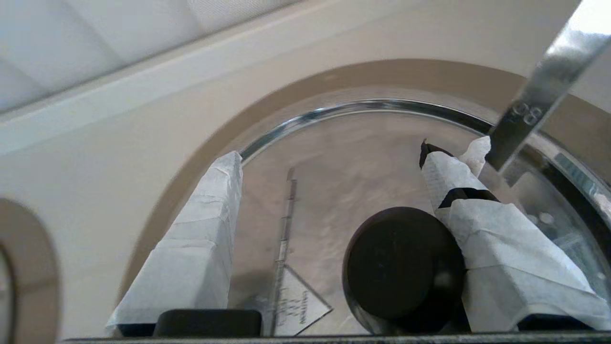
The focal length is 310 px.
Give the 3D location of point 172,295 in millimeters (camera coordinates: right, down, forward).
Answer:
(-29, 26, 65)

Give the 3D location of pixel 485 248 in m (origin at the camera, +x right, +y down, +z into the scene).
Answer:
(0.044, 0.019, 0.076)

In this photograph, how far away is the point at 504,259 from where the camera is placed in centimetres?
7.0

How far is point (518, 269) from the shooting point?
2.66 inches

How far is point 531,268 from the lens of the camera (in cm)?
6.8

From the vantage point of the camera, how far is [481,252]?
0.08 metres

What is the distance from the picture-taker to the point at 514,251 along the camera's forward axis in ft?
0.24

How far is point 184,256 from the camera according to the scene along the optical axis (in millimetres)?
74

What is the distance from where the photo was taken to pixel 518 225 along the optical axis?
80 mm

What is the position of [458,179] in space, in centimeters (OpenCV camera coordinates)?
(4.9, 0.2, 10.0)

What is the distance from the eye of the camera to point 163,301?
64 millimetres

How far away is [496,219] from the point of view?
0.271ft
